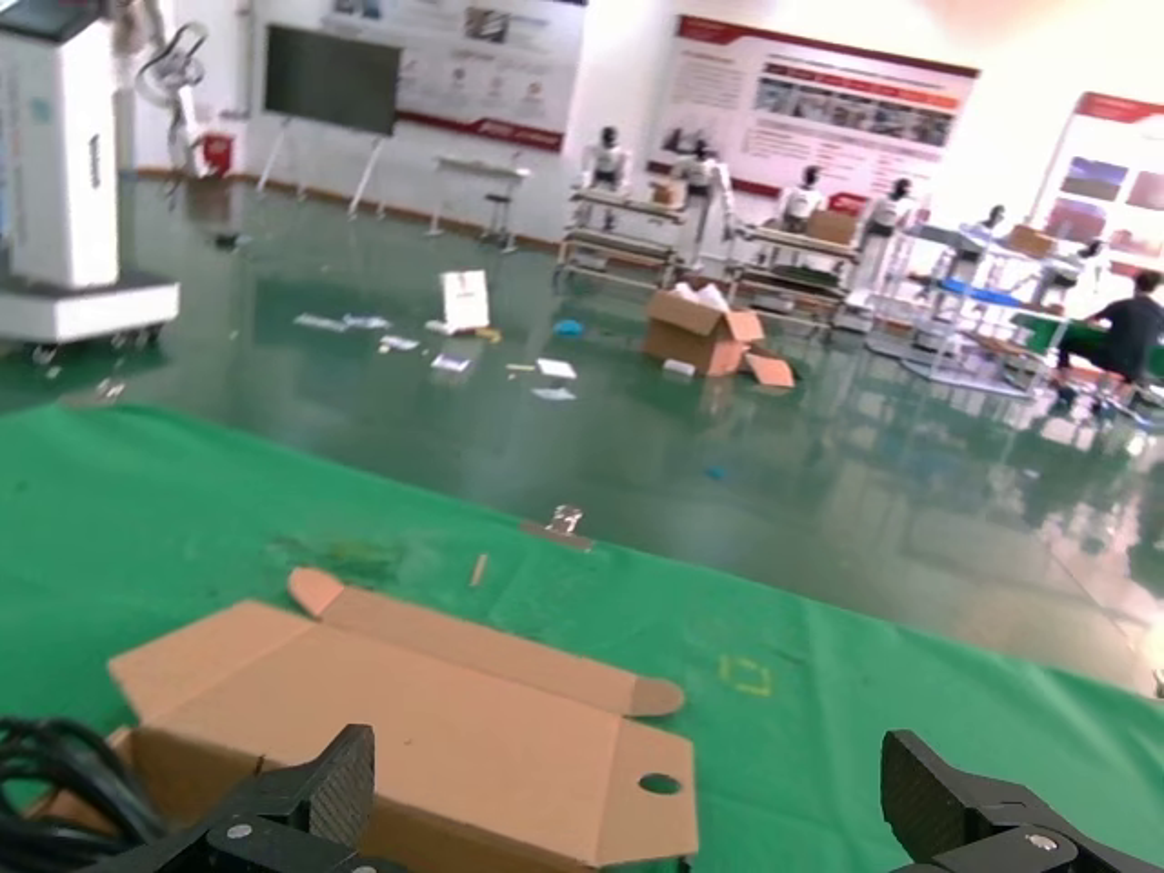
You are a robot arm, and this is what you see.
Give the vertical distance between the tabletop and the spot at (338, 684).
19 millimetres.

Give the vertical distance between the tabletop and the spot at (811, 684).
0 millimetres.

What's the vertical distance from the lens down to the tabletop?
336 millimetres.

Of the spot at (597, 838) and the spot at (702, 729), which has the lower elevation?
The spot at (702, 729).

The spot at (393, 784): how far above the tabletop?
44 millimetres.

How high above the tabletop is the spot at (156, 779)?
21 millimetres.

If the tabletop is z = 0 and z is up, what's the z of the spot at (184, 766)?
33 millimetres.

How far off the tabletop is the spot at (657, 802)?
35 millimetres.

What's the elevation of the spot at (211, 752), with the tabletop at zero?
45 millimetres.

